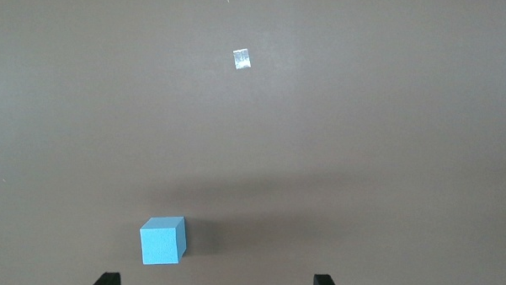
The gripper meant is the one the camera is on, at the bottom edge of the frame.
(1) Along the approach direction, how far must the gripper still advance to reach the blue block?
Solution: 34.8 cm ahead.
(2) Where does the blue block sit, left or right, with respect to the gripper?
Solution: Easy: left.
